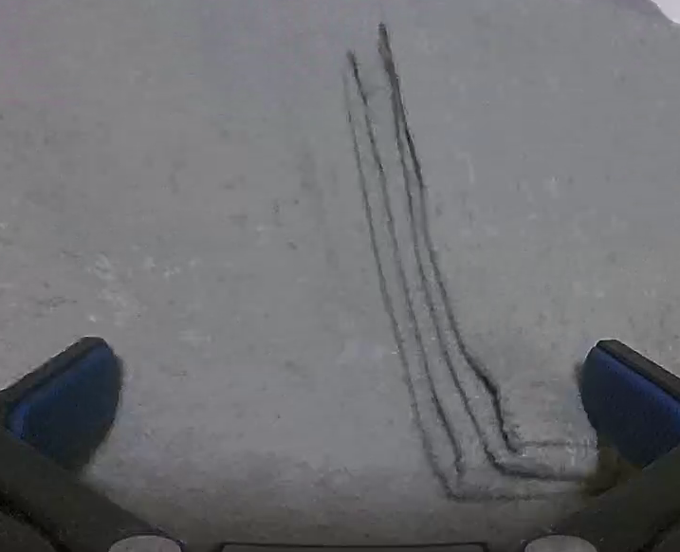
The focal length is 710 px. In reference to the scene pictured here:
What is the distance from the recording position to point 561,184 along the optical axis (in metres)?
0.189

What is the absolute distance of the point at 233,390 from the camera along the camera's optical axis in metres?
0.143

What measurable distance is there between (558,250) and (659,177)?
5.1 cm

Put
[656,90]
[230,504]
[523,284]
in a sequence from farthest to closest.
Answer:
[656,90], [523,284], [230,504]

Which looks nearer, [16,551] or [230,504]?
[16,551]

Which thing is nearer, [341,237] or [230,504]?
[230,504]

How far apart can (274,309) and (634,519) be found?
10.1 cm

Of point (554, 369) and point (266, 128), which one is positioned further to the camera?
point (266, 128)

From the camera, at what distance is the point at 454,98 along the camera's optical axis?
205 mm

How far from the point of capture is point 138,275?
0.159m

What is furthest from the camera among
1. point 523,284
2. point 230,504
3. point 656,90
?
point 656,90

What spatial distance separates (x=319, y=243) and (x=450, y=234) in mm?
32

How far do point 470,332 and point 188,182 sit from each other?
80mm

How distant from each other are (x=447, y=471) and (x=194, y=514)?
48 mm

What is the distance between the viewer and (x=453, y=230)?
0.570 ft

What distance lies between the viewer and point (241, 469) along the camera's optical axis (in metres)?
0.129

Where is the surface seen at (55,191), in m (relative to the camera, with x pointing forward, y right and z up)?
(0.172, -0.074, 0.020)

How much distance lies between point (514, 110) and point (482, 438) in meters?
0.109

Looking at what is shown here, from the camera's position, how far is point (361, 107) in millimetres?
200

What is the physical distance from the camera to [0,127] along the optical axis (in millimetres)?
183

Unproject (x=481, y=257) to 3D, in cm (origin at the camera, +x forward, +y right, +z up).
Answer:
(16.9, 3.4, 0.4)

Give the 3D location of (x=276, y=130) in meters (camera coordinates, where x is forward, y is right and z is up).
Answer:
(0.193, -0.018, 0.040)

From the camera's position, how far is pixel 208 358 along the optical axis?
0.484 feet
